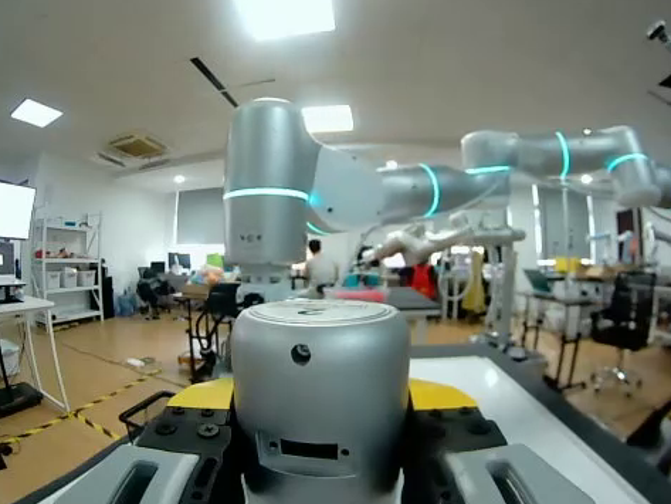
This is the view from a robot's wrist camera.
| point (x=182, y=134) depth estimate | 129.8 inches |
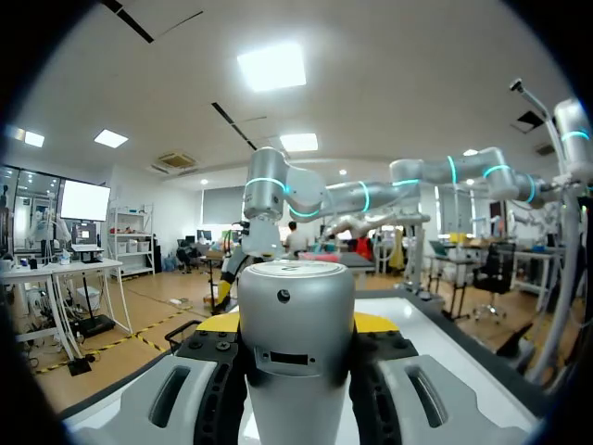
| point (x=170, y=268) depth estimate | 170.9 inches |
